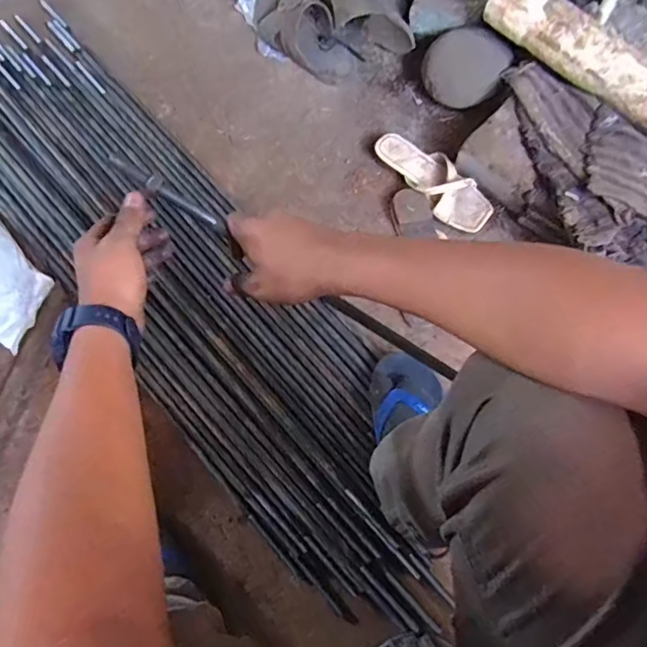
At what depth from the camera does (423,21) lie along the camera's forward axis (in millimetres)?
1001

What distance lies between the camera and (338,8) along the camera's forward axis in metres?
1.000

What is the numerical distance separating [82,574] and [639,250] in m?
0.845

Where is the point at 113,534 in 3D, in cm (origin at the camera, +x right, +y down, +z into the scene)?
(-10.2, 10.2, 24.3)

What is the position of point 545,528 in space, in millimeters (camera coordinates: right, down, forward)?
(126, 116, 283)

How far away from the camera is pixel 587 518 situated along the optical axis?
27.3 centimetres

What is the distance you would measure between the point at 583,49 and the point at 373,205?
1.420 feet

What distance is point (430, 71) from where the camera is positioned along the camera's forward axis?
95.6 cm

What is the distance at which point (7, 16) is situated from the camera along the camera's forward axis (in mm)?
1043

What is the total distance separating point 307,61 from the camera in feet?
3.281

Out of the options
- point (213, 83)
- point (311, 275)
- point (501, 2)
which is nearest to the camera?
point (311, 275)

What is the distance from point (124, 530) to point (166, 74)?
100.2 cm

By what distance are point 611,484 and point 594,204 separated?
63.9cm

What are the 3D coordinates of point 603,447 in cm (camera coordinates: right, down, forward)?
(15.1, 6.7, 26.9)

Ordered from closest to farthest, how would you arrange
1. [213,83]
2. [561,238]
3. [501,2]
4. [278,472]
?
[278,472]
[561,238]
[501,2]
[213,83]

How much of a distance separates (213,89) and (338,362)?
24.62 inches

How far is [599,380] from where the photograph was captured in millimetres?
251

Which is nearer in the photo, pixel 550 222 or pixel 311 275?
pixel 311 275

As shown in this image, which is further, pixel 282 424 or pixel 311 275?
pixel 282 424

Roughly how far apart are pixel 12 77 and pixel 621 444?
3.865 feet

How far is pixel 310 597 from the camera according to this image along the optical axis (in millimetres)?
675

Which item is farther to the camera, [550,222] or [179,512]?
[550,222]

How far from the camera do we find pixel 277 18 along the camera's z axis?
1025 mm
